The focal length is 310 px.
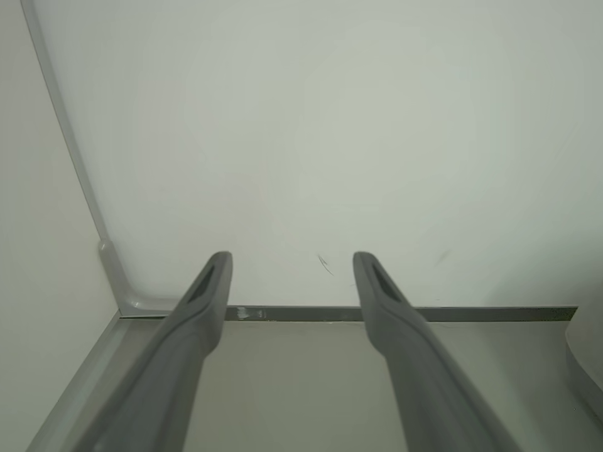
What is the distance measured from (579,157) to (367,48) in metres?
0.47

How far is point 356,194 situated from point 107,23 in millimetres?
551

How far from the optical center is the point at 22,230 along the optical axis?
0.48 metres

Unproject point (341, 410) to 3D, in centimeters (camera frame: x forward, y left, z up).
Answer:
(57.7, -7.9, -36.4)

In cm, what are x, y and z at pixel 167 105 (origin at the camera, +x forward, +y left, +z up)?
(57.8, 25.5, 22.9)

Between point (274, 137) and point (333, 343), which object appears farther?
point (333, 343)

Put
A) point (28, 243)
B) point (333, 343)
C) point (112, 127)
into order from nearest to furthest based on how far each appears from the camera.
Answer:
point (28, 243), point (112, 127), point (333, 343)

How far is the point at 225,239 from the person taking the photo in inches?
27.51

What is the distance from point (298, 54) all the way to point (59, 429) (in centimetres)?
81.1

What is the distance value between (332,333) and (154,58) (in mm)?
700

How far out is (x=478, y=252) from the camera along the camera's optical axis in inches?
27.19

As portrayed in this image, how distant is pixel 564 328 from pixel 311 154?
0.79 metres

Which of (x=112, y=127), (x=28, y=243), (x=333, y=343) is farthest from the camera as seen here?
(x=333, y=343)

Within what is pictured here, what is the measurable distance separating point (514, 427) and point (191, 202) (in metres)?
0.78

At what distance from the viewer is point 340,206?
0.65 metres

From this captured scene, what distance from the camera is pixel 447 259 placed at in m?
0.70

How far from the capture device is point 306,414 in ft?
1.88

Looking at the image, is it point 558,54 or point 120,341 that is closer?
point 558,54

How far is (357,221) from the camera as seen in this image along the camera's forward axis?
2.190 feet

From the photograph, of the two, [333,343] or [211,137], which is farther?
[333,343]

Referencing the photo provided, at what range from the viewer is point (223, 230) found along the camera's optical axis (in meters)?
0.69

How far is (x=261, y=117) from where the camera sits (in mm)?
582

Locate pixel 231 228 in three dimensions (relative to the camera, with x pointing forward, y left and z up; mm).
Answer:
(687, 159, -7)
